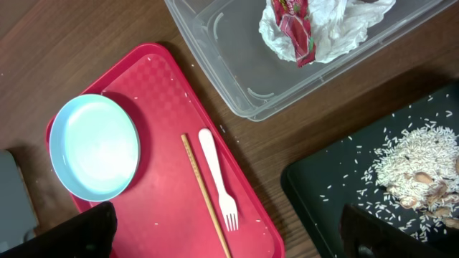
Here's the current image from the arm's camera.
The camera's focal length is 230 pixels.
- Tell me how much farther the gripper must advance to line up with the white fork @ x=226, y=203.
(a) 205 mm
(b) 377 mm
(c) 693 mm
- a
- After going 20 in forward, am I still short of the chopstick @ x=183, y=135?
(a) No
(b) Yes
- a
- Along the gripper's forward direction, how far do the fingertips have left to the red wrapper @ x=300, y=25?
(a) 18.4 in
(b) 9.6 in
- b
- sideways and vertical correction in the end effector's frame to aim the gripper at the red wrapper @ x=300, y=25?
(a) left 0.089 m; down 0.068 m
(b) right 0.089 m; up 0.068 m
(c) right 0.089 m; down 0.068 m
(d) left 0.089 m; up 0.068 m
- b
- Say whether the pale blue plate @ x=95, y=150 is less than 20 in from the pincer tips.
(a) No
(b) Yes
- b
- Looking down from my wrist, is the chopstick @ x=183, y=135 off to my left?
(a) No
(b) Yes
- b
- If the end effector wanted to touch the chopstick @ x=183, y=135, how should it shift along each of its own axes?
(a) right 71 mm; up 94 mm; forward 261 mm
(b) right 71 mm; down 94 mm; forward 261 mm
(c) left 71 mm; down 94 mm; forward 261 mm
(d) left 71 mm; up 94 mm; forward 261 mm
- c
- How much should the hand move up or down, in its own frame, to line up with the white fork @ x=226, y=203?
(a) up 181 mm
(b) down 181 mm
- b
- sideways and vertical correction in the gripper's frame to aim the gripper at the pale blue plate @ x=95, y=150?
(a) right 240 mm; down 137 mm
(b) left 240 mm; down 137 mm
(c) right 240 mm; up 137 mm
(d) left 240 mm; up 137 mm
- b
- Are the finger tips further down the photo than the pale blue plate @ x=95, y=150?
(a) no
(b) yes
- b
